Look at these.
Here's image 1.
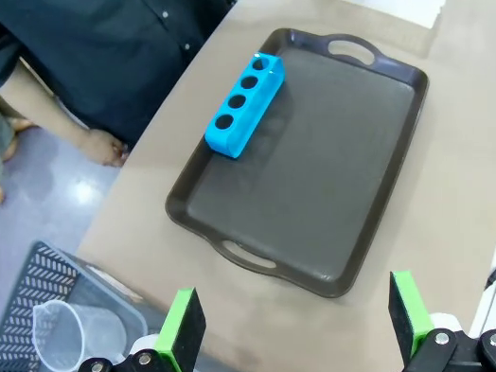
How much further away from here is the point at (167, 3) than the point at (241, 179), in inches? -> 3.2 inches
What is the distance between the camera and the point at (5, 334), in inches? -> 15.1 inches
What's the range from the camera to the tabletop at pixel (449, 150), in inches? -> 18.4 inches
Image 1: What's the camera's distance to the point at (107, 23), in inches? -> 20.4 inches
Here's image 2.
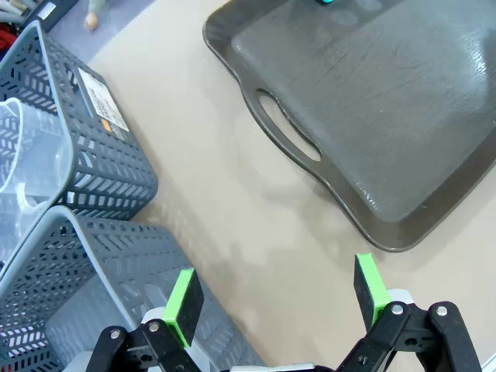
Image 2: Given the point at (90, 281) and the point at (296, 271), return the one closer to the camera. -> The point at (296, 271)
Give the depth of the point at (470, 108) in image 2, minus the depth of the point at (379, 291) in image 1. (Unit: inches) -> -8.4 inches
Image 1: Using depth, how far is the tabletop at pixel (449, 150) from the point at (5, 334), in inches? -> 28.7 inches
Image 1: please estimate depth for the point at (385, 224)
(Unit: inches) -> 17.7 inches
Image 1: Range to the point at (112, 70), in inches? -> 23.5 inches
